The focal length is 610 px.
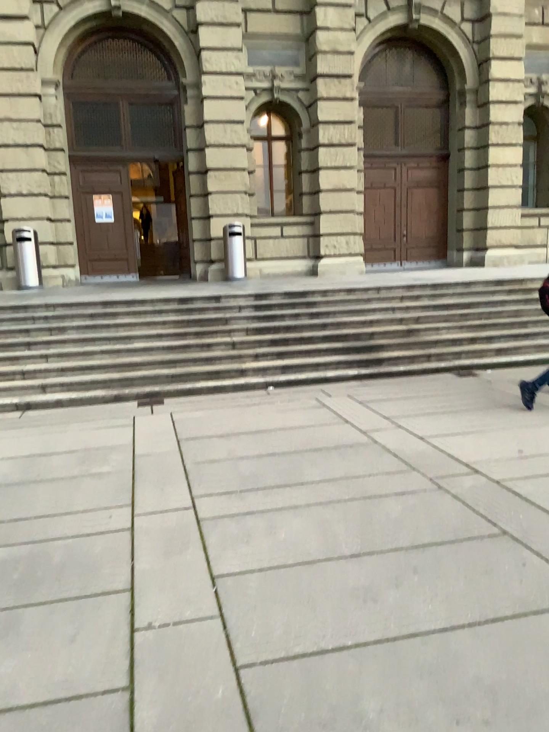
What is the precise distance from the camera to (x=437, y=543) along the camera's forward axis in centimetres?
330

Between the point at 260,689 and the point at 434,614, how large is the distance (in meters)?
0.87

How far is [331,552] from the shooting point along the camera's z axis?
3.26m

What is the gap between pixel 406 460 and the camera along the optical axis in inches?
183

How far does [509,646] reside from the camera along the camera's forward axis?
2.43 m

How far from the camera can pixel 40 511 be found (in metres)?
3.97

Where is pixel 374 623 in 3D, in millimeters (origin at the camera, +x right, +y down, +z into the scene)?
(435, 1139, 2605)

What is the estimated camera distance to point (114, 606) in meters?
2.81

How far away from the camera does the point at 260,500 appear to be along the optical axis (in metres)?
3.98

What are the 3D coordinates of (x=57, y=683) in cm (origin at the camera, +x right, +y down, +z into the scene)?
(-82, 124, 231)

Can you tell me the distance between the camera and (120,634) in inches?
102

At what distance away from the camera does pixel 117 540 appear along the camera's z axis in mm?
3492

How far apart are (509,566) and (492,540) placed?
0.28 metres

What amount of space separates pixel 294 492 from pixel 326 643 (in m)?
1.65

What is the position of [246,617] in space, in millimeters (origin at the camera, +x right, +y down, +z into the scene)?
(-121, 1147, 2682)
